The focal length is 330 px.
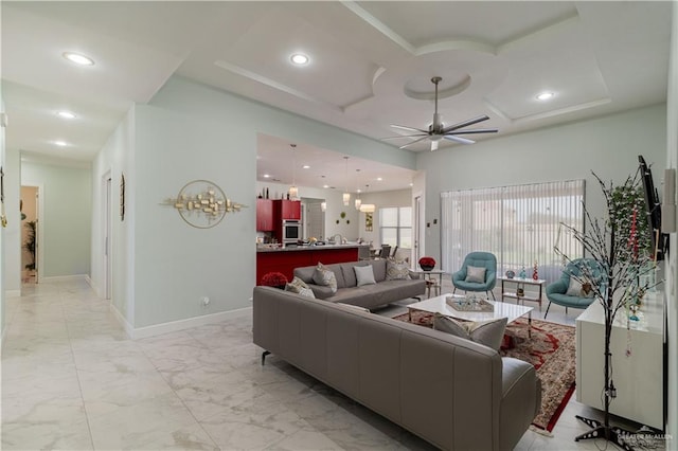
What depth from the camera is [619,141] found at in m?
5.30

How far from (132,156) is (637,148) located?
23.5ft

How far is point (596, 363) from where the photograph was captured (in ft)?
7.76

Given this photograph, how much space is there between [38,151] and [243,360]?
6.32 meters

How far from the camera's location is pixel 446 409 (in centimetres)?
175

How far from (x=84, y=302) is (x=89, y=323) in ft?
5.06

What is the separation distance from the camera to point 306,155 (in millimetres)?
6520

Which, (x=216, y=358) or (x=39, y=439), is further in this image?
(x=216, y=358)

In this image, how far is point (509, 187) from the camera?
6.55 meters

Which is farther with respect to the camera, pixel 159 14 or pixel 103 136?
pixel 103 136

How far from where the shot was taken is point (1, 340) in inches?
141

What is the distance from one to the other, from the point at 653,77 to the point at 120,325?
24.0ft

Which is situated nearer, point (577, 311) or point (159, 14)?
point (159, 14)

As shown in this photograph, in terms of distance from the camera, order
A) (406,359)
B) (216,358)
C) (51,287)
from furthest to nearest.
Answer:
1. (51,287)
2. (216,358)
3. (406,359)

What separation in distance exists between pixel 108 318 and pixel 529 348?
5507 millimetres

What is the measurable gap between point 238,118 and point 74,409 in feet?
12.4

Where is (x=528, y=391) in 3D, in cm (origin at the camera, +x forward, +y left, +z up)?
(189, -108, -95)

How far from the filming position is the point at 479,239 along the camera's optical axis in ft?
22.9

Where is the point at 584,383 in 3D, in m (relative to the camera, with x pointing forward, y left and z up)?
(2.41, -1.78, -1.15)

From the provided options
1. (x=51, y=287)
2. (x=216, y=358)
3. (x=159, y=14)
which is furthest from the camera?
(x=51, y=287)

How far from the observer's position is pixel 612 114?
534 cm

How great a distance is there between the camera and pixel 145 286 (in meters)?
3.96

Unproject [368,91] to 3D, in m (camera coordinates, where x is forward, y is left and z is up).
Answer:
(4.64, -0.41, 1.88)
